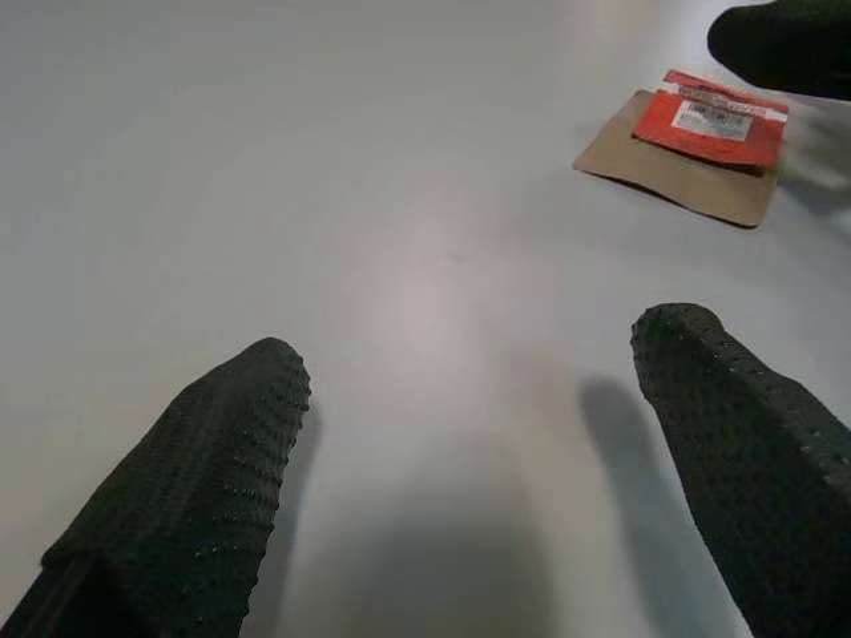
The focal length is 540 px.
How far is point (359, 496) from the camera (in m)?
0.11
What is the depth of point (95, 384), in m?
0.12
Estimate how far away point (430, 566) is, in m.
0.10
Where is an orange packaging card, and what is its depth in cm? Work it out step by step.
Location: (713, 122)
Edge pixels: (651, 103), (780, 143)
Span in pixels = sqrt((780 - 651)^2 + (143 - 103)^2) = 135 px
Physical span ≈ 5.3 cm
Depth = focal length * physical span / span in pixels = 540 * 5.3 / 135 = 21.2 cm
